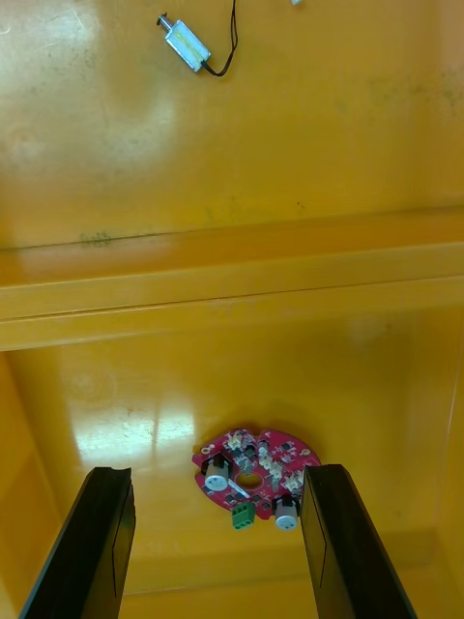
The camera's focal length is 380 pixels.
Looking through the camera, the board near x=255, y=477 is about 278 millimetres away.
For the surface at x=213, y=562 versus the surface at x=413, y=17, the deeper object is the surface at x=213, y=562.
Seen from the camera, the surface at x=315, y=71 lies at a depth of 195 millimetres.
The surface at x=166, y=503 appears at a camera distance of 292 millimetres.
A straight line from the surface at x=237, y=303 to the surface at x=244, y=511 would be 193 millimetres long.
